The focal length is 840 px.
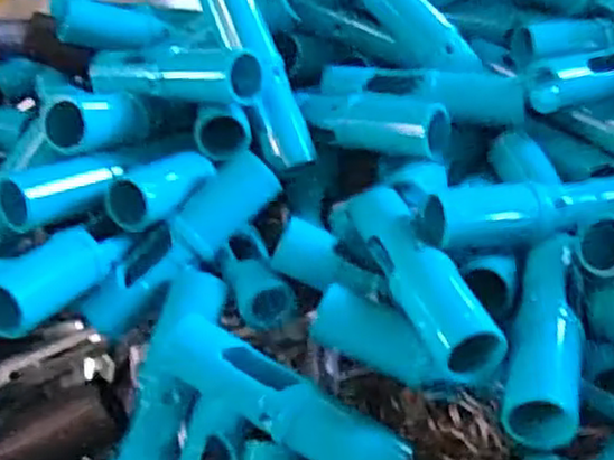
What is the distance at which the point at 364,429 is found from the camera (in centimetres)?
37.3

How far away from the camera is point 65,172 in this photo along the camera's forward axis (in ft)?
1.476

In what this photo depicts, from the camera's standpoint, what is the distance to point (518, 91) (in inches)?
18.61

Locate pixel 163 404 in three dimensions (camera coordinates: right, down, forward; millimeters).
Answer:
(-68, 83, 405)

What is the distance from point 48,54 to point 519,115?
323 millimetres

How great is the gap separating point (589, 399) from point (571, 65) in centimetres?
18.8

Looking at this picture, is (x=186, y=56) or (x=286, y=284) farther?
(x=186, y=56)

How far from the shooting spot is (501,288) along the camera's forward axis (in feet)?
1.332

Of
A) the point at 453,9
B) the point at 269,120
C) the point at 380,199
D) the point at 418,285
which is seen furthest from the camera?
the point at 453,9

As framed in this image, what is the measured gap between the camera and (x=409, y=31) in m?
0.518

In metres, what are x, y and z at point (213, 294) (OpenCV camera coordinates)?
(-0.046, 0.032, 0.420)

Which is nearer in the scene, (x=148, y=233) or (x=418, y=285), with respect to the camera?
(x=418, y=285)

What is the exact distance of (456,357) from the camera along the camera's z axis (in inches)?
13.78

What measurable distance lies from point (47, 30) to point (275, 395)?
0.333 meters

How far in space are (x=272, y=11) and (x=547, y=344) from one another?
29.0 cm

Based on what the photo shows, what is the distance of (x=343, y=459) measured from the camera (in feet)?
1.208

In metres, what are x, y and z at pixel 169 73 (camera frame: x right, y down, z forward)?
(-0.077, -0.089, 0.483)

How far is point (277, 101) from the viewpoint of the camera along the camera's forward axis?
0.484 m

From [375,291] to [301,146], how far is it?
4.37 inches

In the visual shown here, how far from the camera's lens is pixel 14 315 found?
1.276ft

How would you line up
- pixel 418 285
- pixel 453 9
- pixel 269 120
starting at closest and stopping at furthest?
pixel 418 285
pixel 269 120
pixel 453 9

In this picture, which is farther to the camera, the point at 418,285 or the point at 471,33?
the point at 471,33

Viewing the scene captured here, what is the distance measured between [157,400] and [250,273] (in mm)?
79
